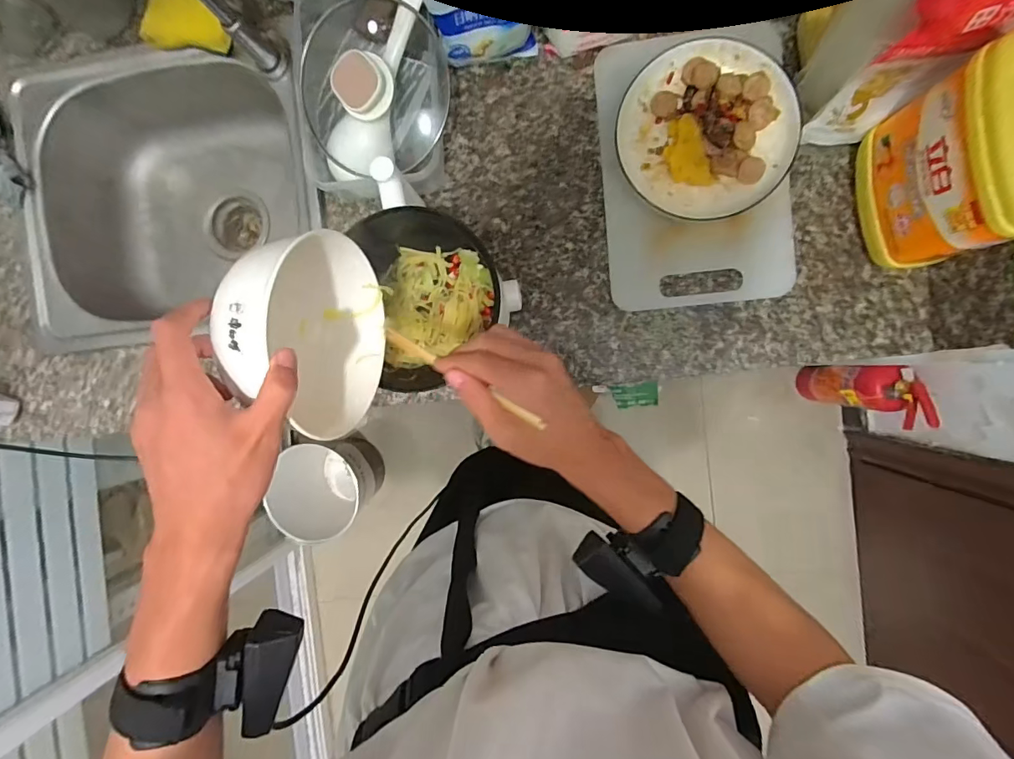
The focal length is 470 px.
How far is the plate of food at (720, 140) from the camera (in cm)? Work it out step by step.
Endpoints: (615, 128), (802, 128)
Actual span ≈ 20.3 cm
Apparent span = 802 - 615 = 187 px
Distance from the camera = focal length × actual span / apparent span = 470 × 20.3 / 187 = 51.0 cm
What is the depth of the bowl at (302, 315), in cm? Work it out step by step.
Endpoints: (317, 229), (317, 440)
Actual span ≈ 16.2 cm
Apparent span = 440 - 229 = 211 px
Distance from the camera = focal length × actual span / apparent span = 470 × 16.2 / 211 = 36.1 cm
